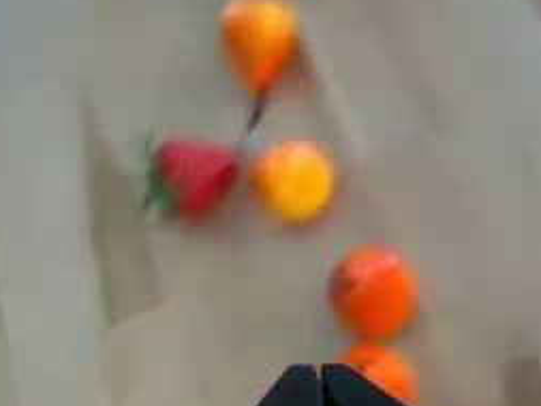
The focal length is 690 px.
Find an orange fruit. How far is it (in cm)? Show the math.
Location: (368, 280)
Edge pixels: (341, 261), (405, 324)
Apparent span = √((405 − 341)² + (324 − 261)²) = 90 px
Physical span ≈ 3.3 cm
Distance from the camera = focal length × physical span ÷ apparent span = 690 × 3.3 ÷ 90 = 25.3 cm
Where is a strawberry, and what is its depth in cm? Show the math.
Location: (193, 165)
Edge pixels: (148, 174), (233, 182)
Apparent span = √((233 − 148)² + (182 − 174)²) = 85 px
Physical span ≈ 3.5 cm
Distance from the camera = focal length × physical span ÷ apparent span = 690 × 3.5 ÷ 85 = 28.4 cm
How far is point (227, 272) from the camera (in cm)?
28.7
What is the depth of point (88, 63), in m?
0.337
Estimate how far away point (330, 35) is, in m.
0.295
